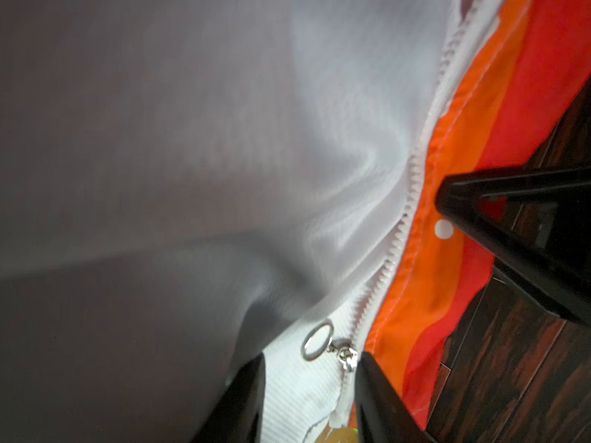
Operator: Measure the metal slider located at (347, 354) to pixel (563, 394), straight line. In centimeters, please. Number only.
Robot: 53.6
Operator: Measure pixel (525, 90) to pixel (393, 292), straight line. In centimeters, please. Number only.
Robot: 10.2
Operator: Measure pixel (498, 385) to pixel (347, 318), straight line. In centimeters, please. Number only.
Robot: 56.0
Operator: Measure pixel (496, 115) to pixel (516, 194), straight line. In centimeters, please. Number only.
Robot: 3.3
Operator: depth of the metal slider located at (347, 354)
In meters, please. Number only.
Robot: 0.137
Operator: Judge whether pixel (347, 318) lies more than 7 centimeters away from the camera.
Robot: Yes
